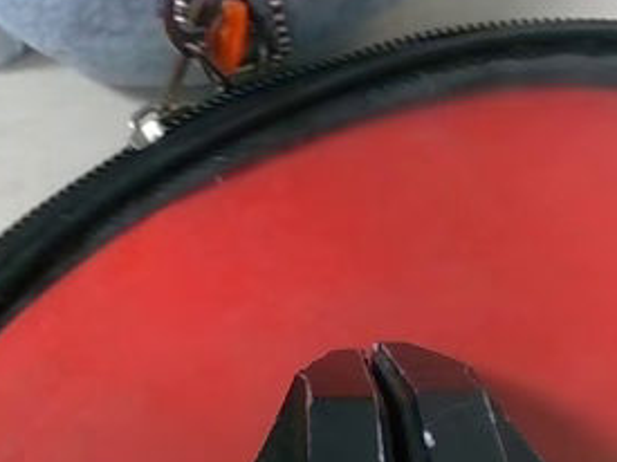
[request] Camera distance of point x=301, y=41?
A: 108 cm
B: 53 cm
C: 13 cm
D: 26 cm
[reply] C: 13 cm
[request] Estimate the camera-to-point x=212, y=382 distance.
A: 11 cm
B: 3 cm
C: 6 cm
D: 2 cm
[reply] A: 11 cm
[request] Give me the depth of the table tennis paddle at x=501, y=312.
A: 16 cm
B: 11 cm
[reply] B: 11 cm
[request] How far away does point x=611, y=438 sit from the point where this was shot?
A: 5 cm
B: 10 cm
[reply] B: 10 cm
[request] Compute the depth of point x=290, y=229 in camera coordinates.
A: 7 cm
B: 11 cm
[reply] B: 11 cm
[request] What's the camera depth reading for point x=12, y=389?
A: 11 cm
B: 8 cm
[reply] A: 11 cm
